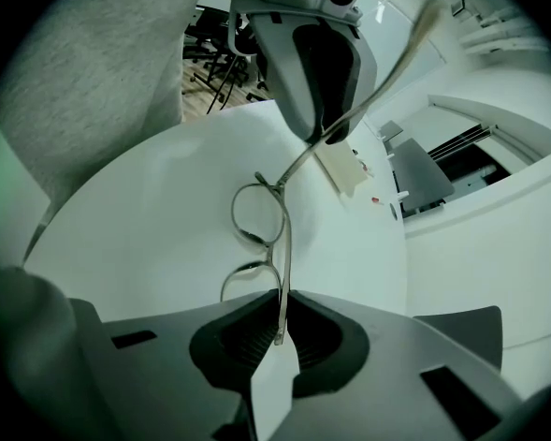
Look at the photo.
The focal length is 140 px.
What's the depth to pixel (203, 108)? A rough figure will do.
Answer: 109 cm
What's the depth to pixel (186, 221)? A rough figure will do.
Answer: 10 cm
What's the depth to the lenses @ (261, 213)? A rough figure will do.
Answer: 14 cm
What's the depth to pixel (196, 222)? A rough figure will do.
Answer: 11 cm
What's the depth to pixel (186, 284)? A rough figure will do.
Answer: 9 cm
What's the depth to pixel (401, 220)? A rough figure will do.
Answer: 48 cm
